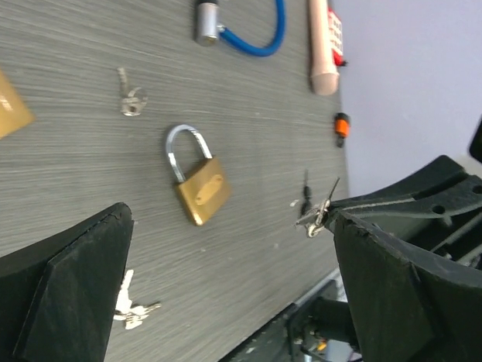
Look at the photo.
**Question:** In a straight line, how far is the padlock seen at (202,189) from the fingertips? Answer in a sentence.
**Answer:** Distance is 20.5 centimetres.

